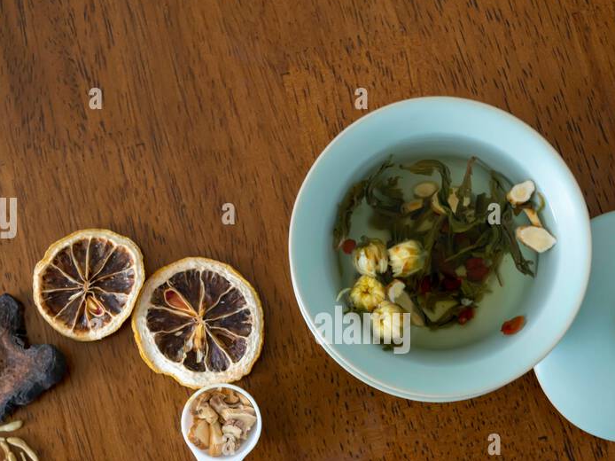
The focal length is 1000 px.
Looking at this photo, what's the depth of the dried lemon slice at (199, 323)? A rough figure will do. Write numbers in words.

thirty-six centimetres

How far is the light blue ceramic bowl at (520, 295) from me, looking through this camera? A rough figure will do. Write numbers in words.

thirty-three centimetres

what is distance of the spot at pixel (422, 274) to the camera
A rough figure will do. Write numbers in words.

thirty-three centimetres

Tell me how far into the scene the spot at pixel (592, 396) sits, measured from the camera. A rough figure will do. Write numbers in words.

thirty-four centimetres

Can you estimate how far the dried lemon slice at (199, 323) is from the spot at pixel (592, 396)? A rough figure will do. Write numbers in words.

fourteen centimetres

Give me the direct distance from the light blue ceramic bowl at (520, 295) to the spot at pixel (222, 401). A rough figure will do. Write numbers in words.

eleven centimetres

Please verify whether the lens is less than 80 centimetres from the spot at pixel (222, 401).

yes

